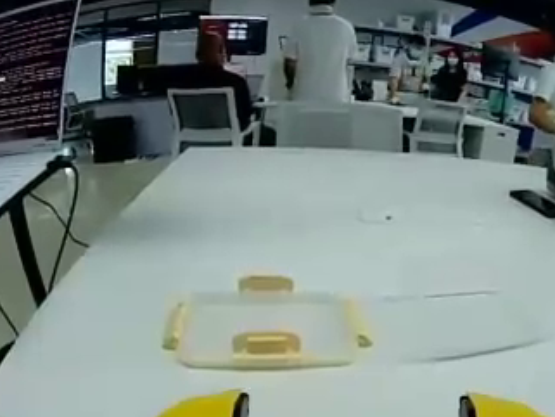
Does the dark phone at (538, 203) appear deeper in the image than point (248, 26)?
no
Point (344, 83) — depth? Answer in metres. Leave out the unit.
2.63
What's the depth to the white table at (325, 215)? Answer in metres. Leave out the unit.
0.65
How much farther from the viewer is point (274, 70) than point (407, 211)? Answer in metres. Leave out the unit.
2.22
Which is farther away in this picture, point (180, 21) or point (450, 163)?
point (180, 21)
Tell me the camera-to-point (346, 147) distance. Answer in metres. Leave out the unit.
1.27
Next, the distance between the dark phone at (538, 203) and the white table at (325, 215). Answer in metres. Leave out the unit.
0.54
